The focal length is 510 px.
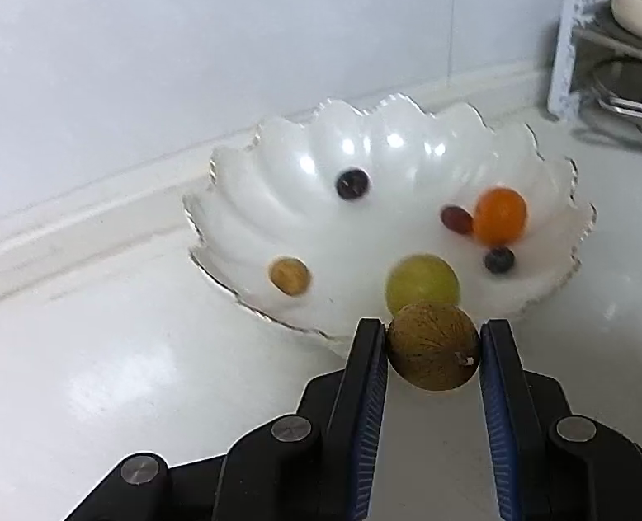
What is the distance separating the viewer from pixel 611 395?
277mm

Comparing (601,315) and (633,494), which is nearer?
(633,494)

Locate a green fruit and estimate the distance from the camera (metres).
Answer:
[422, 284], 0.307 metres

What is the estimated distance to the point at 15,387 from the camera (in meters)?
0.33

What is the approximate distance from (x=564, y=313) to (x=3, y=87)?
1.496ft

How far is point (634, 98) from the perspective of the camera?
532mm

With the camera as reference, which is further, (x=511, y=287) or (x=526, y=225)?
(x=526, y=225)

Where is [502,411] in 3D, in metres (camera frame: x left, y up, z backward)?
(-0.032, -0.029, -0.086)

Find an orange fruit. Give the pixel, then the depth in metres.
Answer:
(499, 216), 0.356 metres

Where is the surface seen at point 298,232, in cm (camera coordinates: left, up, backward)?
(1.9, 2.3, -42.0)

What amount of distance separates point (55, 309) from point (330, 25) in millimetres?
343

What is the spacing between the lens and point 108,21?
1.100ft

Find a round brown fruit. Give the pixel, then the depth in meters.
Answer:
[434, 359], 0.115 meters

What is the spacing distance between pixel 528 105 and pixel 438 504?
19.71 inches

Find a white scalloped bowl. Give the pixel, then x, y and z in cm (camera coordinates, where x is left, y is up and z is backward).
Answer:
(240, 173), at (6.7, 6.9, -41.0)

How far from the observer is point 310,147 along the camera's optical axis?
44.8 centimetres

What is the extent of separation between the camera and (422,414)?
0.959 ft

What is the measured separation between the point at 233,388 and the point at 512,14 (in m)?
0.48

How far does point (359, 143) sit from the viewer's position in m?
0.46

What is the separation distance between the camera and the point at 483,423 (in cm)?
28.1
